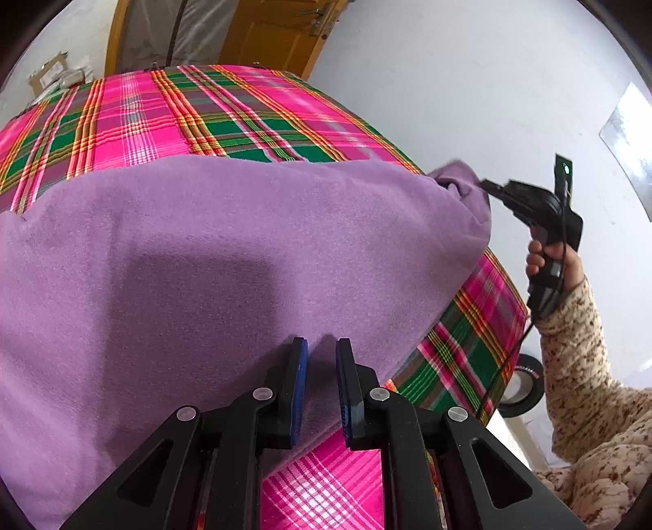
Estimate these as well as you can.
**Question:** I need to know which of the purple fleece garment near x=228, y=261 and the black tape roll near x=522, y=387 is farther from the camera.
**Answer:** The black tape roll

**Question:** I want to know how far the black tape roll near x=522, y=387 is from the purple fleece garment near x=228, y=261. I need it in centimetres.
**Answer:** Around 140.4cm

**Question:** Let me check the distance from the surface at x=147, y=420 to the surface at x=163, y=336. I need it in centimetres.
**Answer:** Around 4.0cm

